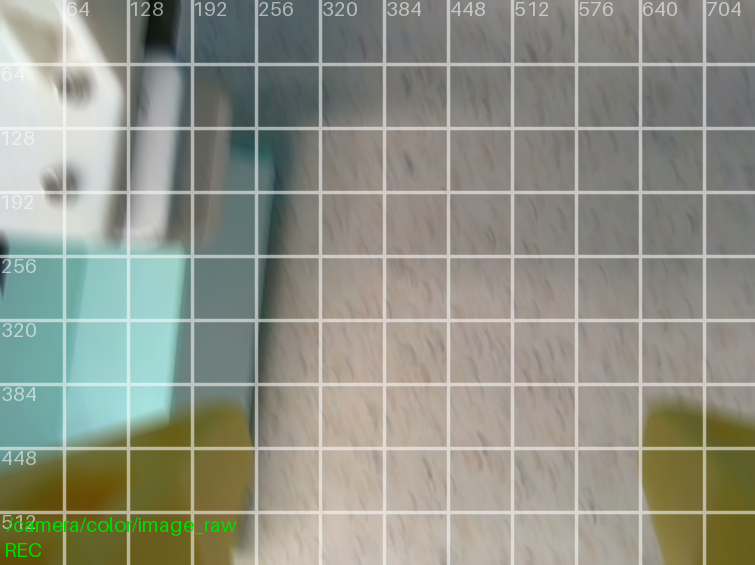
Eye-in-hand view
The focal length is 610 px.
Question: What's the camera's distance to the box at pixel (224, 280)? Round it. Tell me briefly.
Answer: Depth: 21 cm.

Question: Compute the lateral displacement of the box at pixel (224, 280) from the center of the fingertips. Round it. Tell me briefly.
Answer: Looks like 8 cm left.

